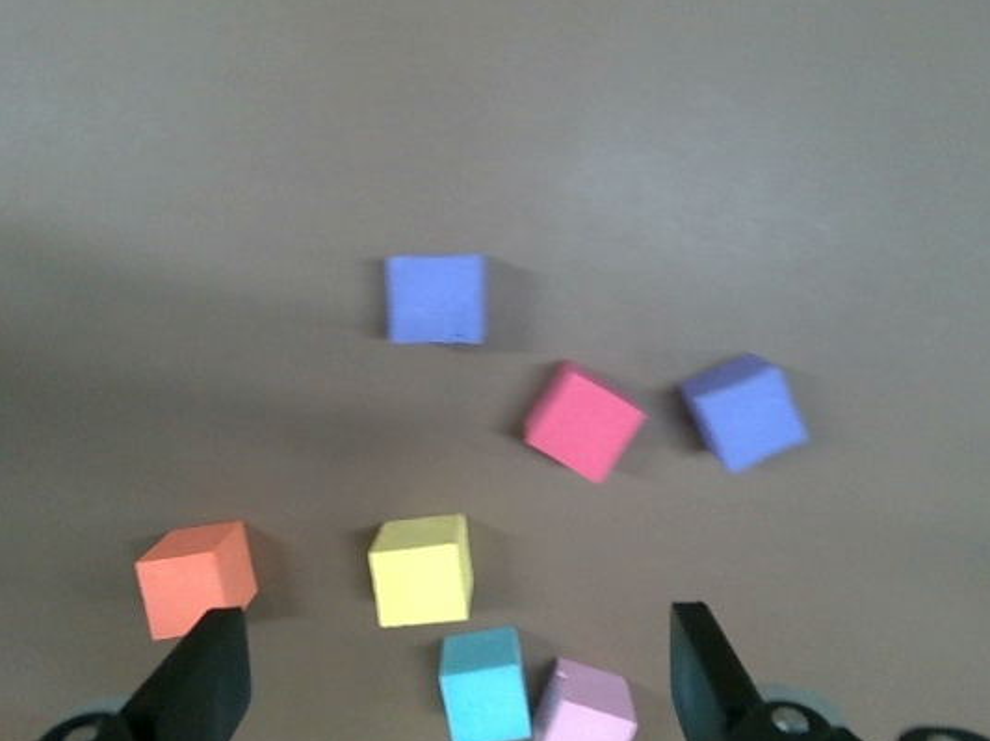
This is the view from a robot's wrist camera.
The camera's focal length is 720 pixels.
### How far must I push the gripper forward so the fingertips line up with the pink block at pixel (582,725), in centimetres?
approximately 34.4 cm

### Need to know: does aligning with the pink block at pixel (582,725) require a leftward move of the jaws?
no

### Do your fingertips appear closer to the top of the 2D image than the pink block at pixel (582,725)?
yes

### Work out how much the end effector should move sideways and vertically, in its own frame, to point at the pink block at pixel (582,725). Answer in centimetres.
7.0 cm to the right / 26.2 cm down

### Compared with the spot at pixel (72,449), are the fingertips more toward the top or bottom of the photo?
bottom

